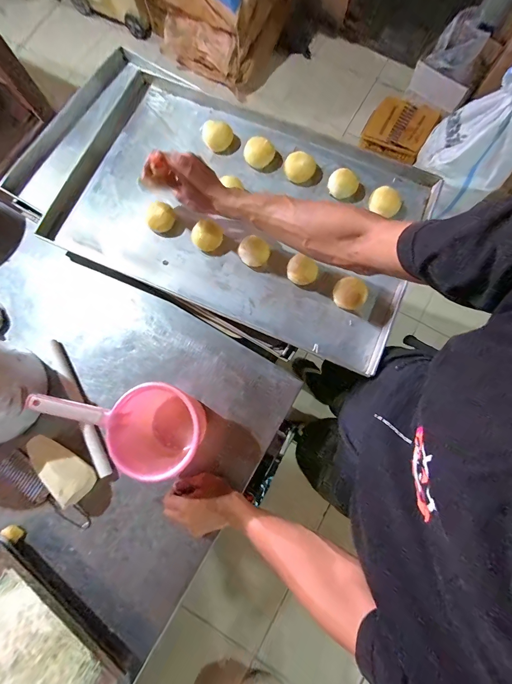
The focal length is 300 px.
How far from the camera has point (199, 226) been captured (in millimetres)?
595

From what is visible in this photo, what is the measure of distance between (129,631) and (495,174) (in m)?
1.780

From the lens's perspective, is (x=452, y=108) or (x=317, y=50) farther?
(x=317, y=50)

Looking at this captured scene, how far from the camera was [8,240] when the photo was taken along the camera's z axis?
2.324 ft

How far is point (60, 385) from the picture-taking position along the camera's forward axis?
23.33 inches

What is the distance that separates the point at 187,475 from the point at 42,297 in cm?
48.9

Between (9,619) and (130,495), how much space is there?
0.794 ft

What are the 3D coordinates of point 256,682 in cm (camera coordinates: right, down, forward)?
(0.1, 133.6, 118.8)

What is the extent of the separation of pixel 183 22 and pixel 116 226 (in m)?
1.772

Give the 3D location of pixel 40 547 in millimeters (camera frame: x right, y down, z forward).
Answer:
(-390, 373, 549)

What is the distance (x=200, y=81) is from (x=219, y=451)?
2.201 meters

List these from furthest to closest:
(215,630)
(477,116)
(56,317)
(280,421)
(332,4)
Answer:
(332,4) > (215,630) > (477,116) > (56,317) > (280,421)

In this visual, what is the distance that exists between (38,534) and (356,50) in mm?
2803

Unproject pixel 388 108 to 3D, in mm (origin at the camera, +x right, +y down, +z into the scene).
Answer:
(591, -1038, 1348)

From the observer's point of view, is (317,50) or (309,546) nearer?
(309,546)

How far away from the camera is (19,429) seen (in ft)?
1.868

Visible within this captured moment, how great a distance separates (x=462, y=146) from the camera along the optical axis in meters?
1.178

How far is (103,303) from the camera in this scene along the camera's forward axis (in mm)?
644

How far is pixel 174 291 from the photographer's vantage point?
592 mm

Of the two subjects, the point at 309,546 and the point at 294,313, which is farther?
the point at 294,313

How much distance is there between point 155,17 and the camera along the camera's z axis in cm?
179.0

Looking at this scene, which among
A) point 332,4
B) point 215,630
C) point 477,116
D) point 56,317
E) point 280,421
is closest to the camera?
point 280,421

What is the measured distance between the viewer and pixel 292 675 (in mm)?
1286
